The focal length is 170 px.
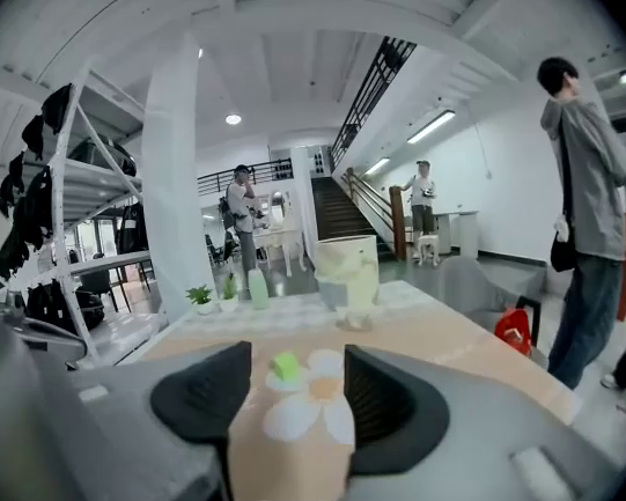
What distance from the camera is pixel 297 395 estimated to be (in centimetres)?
20.2

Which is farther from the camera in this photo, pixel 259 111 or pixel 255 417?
pixel 259 111

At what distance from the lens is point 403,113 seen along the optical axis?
7.706 feet

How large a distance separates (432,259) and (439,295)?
2.438 meters

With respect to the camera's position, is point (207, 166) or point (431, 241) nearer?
point (431, 241)

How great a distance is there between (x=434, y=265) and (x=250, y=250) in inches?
106.40

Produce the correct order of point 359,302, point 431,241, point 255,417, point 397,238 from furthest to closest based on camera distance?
point 397,238 > point 431,241 > point 359,302 > point 255,417

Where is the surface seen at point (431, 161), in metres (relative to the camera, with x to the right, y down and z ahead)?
(2.320, -1.751, 2.914)

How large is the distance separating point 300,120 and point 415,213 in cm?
466.1

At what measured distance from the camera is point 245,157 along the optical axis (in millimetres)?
5301

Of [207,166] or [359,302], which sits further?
[207,166]

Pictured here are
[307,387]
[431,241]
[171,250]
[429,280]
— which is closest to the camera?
[307,387]

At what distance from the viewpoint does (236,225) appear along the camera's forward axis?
2076mm

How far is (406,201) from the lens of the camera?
9.757 feet

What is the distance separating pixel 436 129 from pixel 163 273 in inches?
170.17

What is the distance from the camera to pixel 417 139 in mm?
2758

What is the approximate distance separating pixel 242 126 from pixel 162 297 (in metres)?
6.117

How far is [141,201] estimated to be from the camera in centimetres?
69.2

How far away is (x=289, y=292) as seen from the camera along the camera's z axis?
2143 millimetres

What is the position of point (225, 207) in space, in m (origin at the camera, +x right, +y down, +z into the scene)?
(-1.129, -0.567, 2.069)

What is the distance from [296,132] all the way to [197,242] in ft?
19.846

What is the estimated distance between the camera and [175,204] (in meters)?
0.681

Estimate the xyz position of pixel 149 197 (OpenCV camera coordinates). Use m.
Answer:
(-0.816, -0.284, 0.656)
